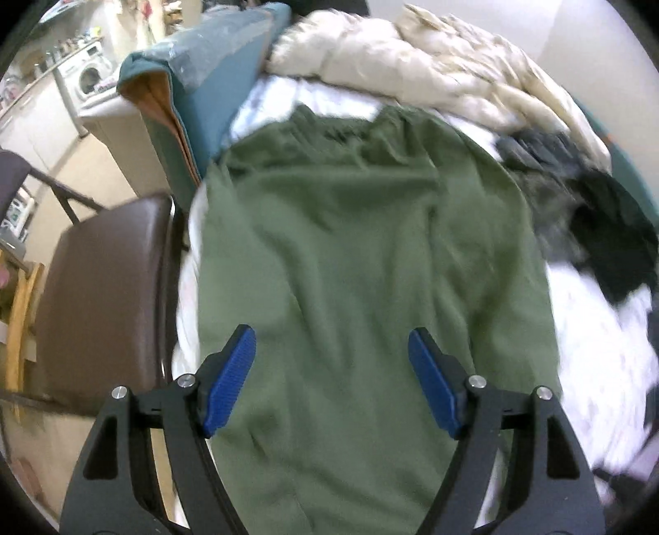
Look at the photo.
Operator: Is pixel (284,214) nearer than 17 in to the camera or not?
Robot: yes
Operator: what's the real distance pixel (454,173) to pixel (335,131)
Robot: 7.3 in
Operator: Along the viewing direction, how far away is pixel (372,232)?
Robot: 10.6 in
